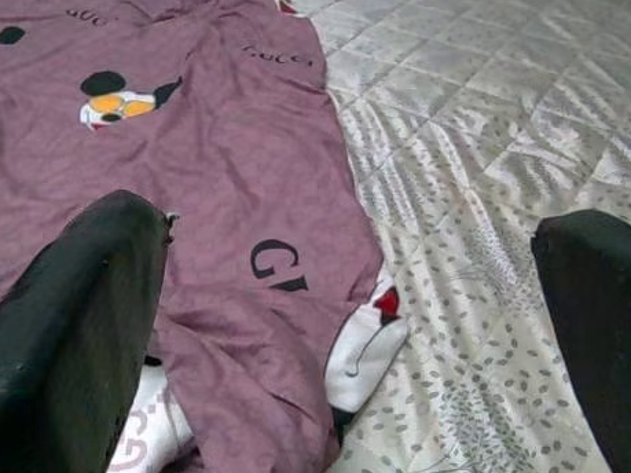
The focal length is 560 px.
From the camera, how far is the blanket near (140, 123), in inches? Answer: 25.9 inches
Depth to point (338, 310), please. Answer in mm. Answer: 458 millimetres
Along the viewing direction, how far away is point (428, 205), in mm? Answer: 582 millimetres
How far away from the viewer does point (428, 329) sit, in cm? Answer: 48.0 centimetres
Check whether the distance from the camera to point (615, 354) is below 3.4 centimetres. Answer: no
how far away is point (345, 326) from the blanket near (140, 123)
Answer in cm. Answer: 37.6 centimetres
